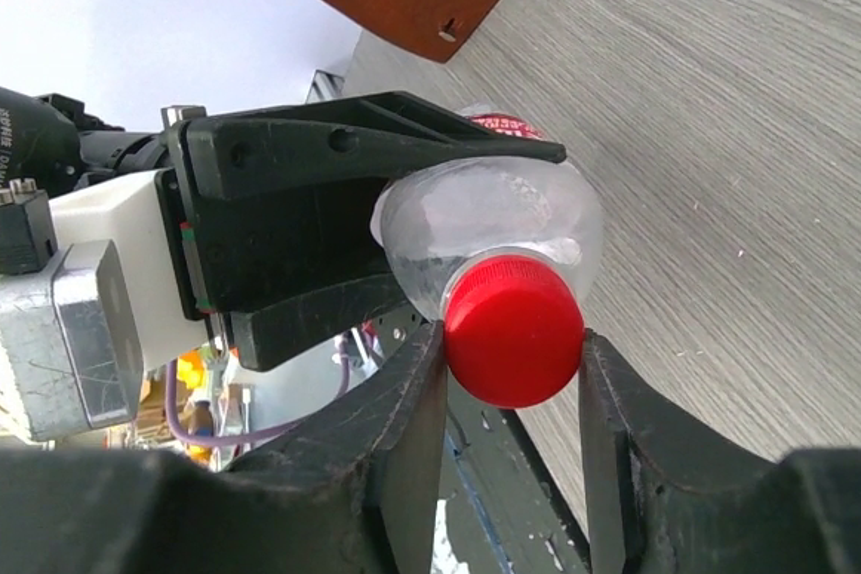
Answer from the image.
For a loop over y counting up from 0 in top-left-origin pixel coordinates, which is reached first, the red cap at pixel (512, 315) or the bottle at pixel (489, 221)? The bottle
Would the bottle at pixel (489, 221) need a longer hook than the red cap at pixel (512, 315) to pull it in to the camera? Yes
